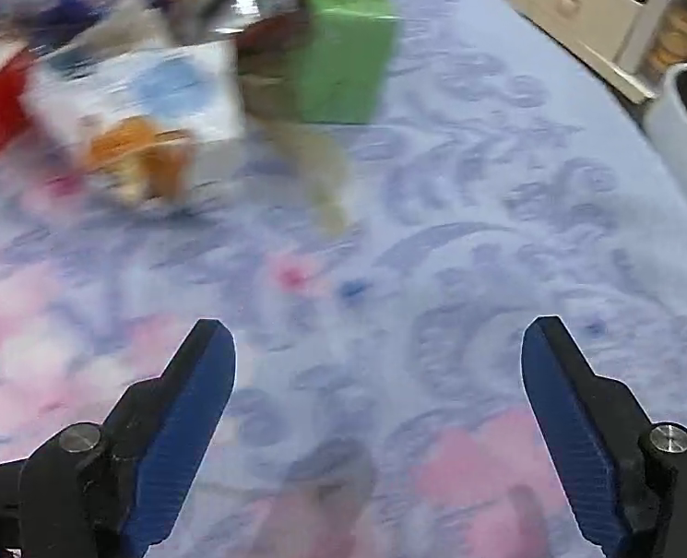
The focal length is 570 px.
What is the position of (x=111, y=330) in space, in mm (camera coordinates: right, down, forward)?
(-66, 16, 153)

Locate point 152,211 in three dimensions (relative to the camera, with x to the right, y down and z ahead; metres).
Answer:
(-0.062, -0.020, 0.177)

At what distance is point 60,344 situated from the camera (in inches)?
5.75

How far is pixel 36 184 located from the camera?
17.1cm

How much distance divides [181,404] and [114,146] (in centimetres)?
9.4

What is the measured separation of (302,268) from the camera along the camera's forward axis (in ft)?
0.59

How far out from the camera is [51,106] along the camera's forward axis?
157 millimetres

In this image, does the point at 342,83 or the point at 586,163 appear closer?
the point at 342,83

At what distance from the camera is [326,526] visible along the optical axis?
0.444 ft

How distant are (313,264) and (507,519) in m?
0.10

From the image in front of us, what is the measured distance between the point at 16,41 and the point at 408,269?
154 millimetres

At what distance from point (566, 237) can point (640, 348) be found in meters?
0.06

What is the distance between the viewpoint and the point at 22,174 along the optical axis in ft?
0.56

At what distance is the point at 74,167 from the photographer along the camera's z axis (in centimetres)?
17.8

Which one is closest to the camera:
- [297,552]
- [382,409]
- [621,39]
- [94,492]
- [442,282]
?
[94,492]

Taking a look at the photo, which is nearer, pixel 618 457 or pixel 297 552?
pixel 618 457

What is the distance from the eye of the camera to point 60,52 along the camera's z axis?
0.509 feet

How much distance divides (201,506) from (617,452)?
0.324 ft

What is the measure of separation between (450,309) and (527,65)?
16.9 cm

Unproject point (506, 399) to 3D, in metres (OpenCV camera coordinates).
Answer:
(0.050, 0.039, 0.169)

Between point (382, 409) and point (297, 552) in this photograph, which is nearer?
point (297, 552)

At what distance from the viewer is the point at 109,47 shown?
0.16 meters

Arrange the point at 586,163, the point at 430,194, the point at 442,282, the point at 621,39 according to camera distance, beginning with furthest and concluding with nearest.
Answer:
the point at 621,39
the point at 586,163
the point at 430,194
the point at 442,282
